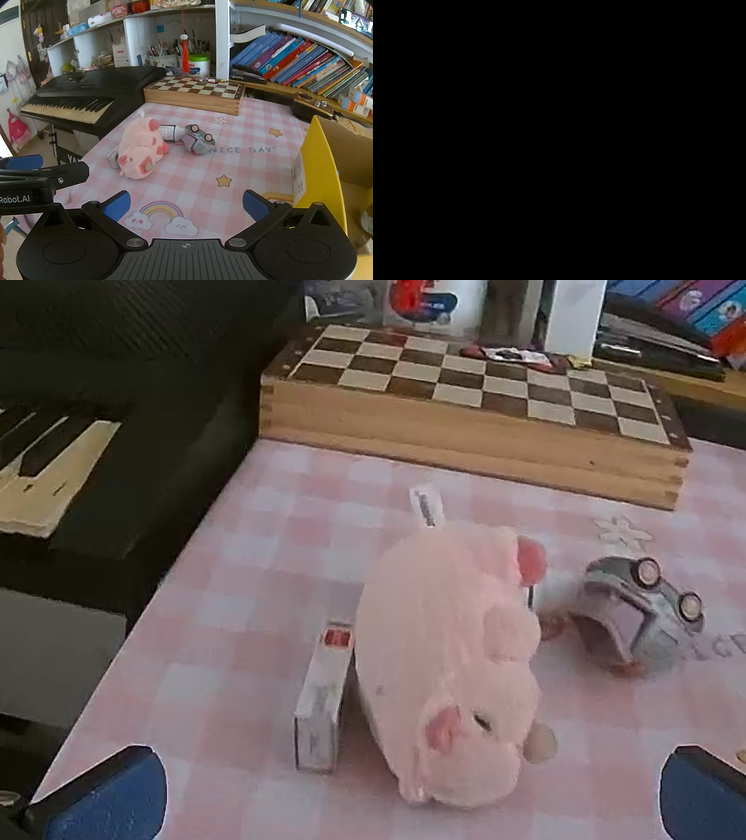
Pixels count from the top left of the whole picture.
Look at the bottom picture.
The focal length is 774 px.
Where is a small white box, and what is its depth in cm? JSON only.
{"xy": [326, 700], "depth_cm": 27.9}
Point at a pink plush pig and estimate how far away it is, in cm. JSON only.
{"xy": [449, 679], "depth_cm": 26.5}
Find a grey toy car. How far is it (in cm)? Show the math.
Position in the image: (635, 622)
Endpoints: (583, 575), (683, 656)
Size in the image = √((683 - 583)² + (656 - 575)²) = 129 px
True size ≈ 6.0 cm
Distance from the camera = focal length · true size / size in the image = 774 · 6.0 / 129 = 36.0 cm
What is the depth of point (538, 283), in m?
0.630
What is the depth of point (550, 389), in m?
0.521
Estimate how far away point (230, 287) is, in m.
0.581
